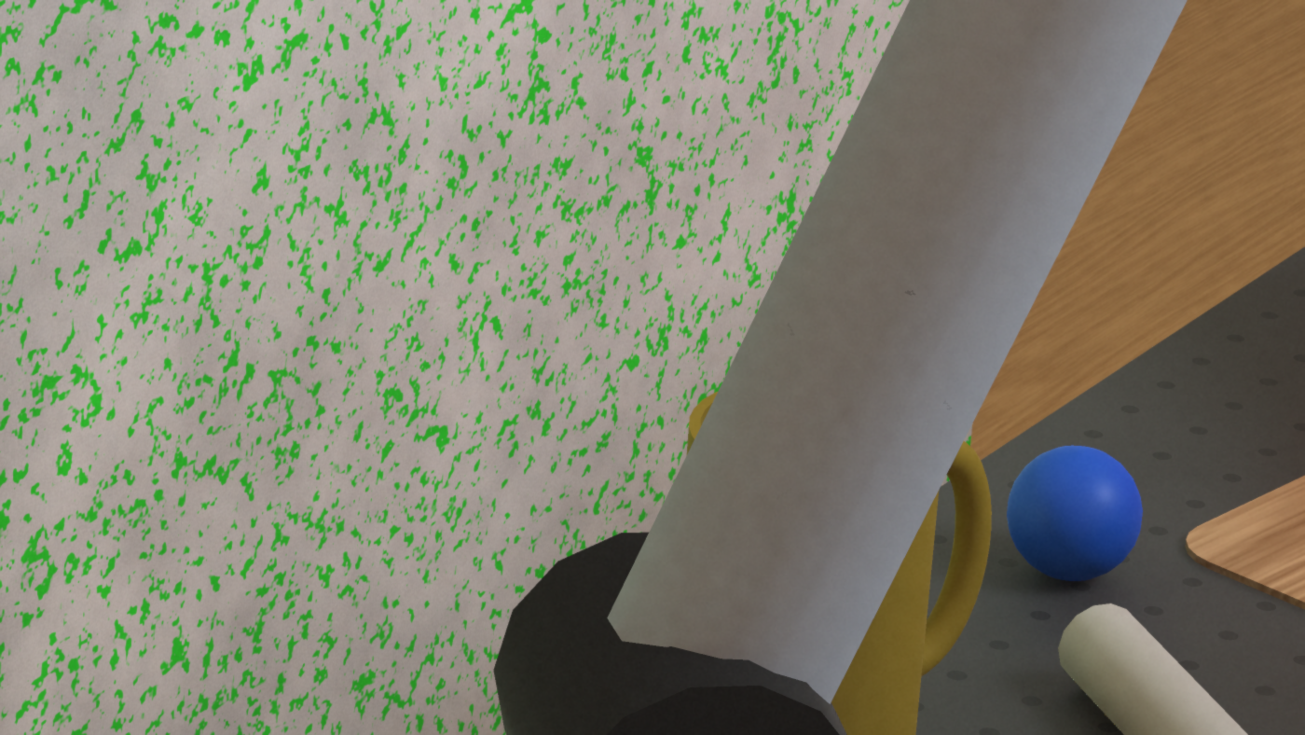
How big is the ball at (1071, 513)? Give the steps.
Real span ≈ 3.9 cm
Edges: (1007, 513), (1142, 513)
Apparent span = 1142 - 1007 = 135 px
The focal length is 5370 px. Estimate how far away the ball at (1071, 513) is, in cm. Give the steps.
Depth = focal length * real span / apparent span = 5370 * 3.9 / 135 = 155.1 cm
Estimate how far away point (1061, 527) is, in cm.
156.1
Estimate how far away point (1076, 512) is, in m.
1.56
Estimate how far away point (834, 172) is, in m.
1.11
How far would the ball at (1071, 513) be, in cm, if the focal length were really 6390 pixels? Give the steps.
Depth = focal length * real span / apparent span = 6390 * 3.9 / 135 = 184.6 cm
